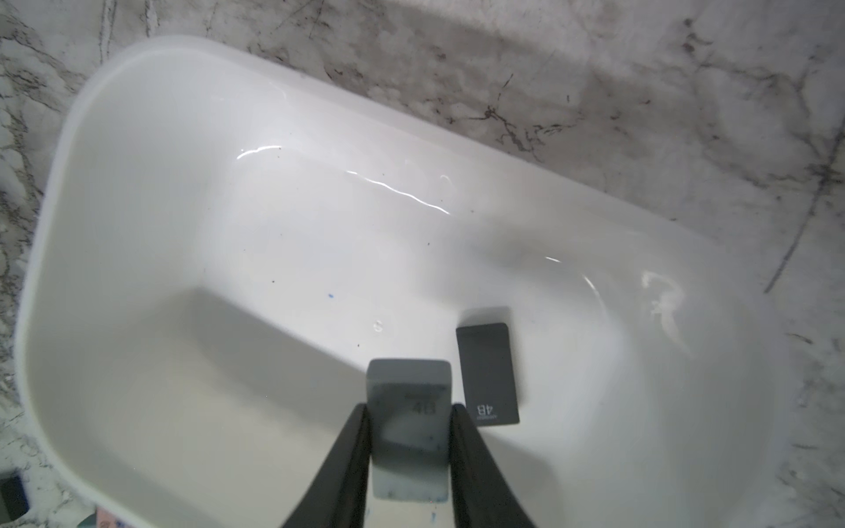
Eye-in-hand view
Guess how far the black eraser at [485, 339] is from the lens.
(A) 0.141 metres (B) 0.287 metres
(A)
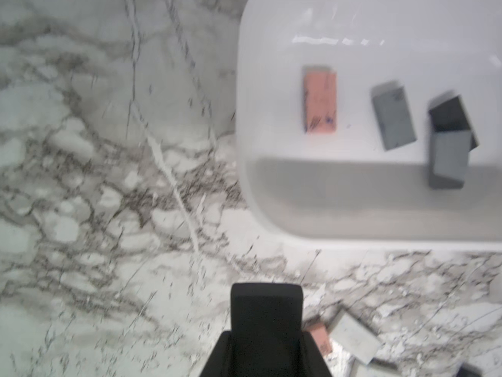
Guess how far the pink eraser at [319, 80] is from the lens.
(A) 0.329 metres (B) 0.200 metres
(B)
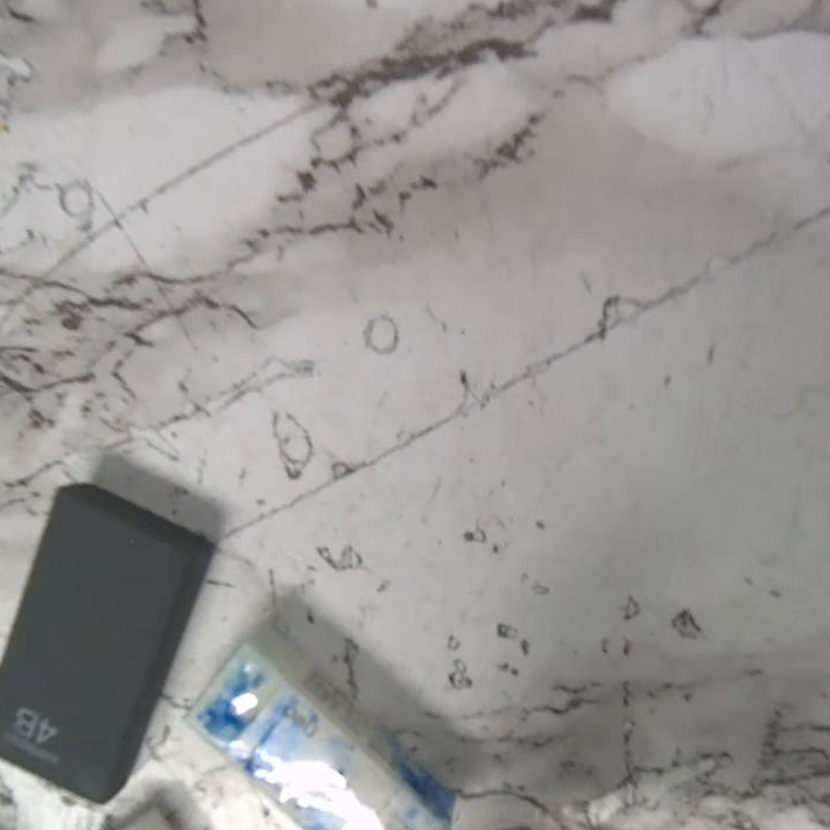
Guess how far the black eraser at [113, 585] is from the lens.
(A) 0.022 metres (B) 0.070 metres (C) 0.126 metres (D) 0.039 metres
(C)
